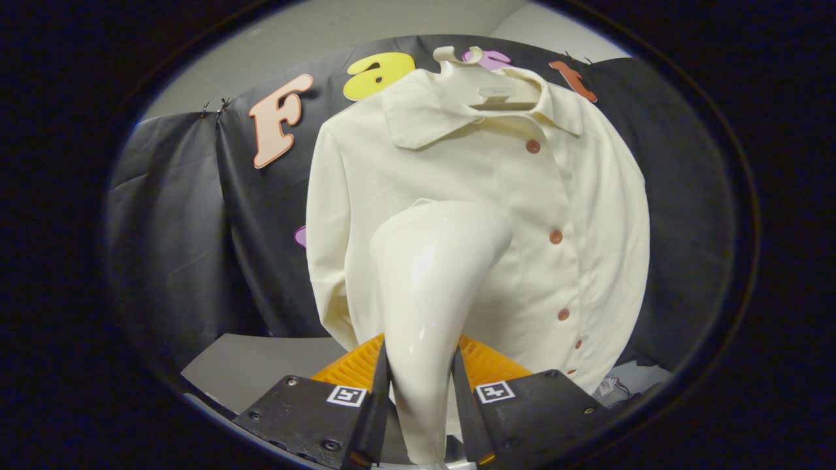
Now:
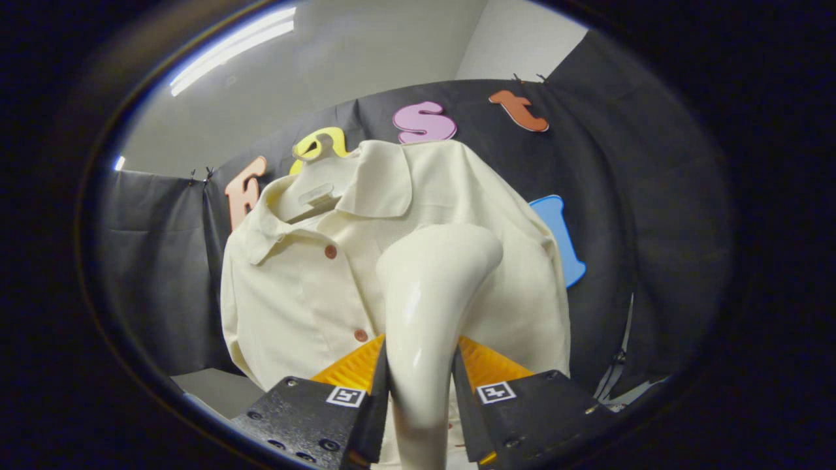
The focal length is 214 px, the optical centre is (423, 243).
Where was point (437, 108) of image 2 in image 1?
[506, 59]
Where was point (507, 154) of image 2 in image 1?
hidden
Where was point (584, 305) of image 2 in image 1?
hidden
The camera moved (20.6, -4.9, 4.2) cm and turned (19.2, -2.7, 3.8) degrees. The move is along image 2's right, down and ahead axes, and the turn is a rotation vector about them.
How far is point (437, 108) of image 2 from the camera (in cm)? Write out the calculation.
Match in image 1: (506, 59)
Lens distortion: too large to triangulate
Estimated depth ≈ 57.5 cm
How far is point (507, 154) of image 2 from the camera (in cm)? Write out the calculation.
Match in image 1: hidden, so can't triangulate
Estimated depth ≈ 54.0 cm
